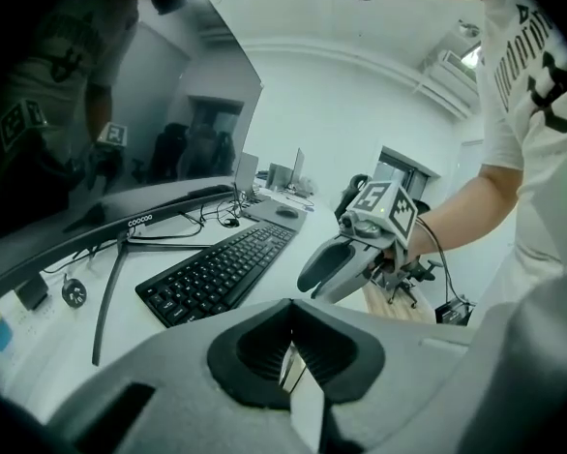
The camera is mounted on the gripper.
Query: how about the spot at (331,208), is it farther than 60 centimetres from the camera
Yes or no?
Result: Yes
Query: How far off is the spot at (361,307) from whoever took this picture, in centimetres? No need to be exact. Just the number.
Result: 29
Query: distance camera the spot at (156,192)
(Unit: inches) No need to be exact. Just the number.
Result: 8
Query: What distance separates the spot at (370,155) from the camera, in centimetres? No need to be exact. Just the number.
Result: 185
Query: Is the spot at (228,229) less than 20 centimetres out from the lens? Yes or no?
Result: No
